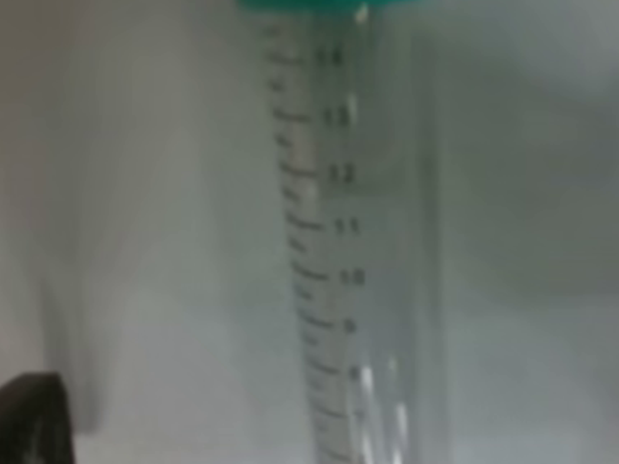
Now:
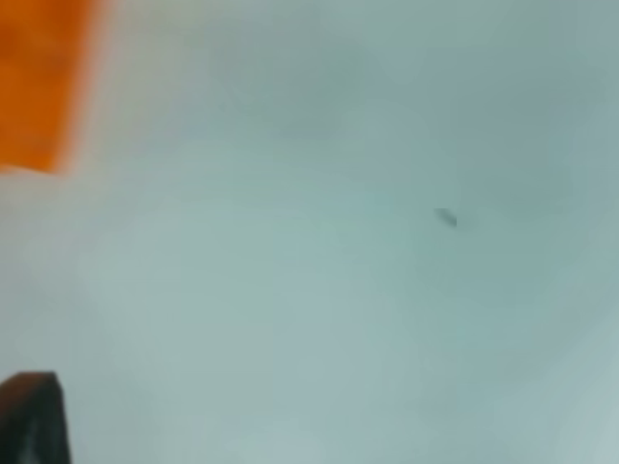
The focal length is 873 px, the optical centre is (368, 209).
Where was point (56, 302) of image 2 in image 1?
out of view
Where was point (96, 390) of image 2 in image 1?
out of view
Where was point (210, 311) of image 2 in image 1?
out of view
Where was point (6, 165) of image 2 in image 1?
out of view
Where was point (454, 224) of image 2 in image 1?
out of view
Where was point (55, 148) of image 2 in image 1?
out of view
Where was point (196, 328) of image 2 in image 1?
out of view
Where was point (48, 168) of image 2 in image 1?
out of view
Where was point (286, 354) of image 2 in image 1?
out of view
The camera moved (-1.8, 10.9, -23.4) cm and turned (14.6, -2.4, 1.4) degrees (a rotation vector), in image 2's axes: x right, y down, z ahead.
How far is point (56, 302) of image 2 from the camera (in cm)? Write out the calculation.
In image 1: out of view, so can't triangulate
Estimated depth ≈ 36.2 cm
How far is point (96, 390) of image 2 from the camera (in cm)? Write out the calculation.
In image 1: out of view, so can't triangulate
Estimated depth ≈ 36.2 cm
